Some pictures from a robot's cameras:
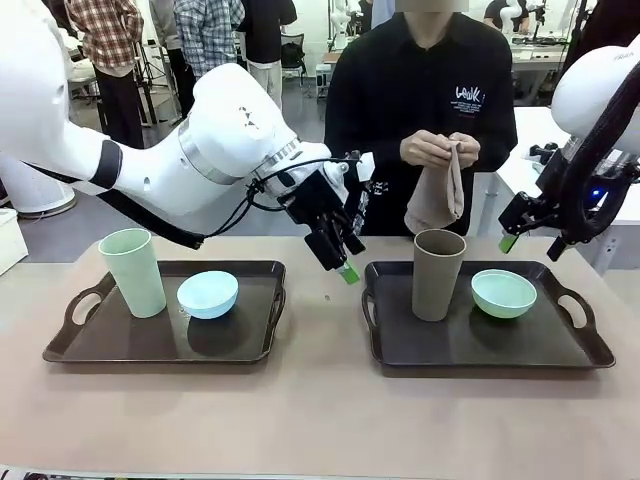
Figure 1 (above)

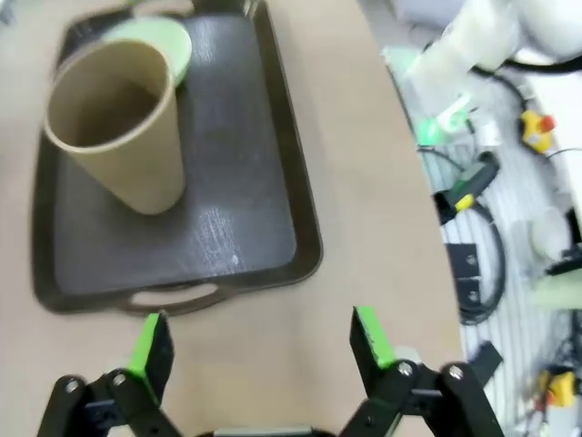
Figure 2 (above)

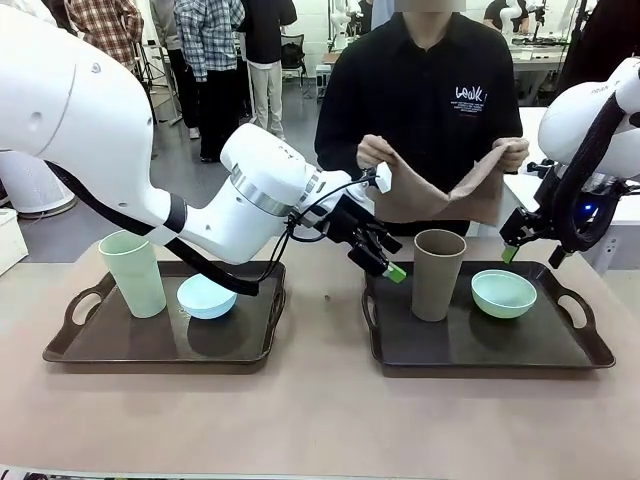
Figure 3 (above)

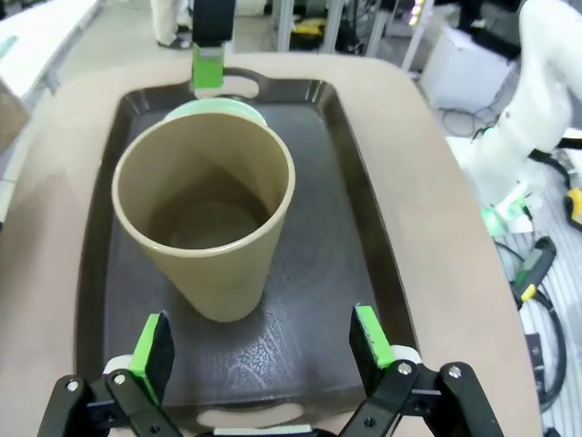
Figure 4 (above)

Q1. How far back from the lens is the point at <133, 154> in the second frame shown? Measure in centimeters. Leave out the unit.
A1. 17.6

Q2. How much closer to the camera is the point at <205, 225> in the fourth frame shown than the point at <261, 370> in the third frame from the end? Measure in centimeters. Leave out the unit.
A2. 5.2

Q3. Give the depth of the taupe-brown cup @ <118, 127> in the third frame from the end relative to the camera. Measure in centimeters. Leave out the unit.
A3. 25.2

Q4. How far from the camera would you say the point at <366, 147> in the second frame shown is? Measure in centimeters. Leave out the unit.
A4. 37.6

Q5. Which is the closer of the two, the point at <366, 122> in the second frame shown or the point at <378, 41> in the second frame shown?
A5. point at <366, 122> in the second frame shown

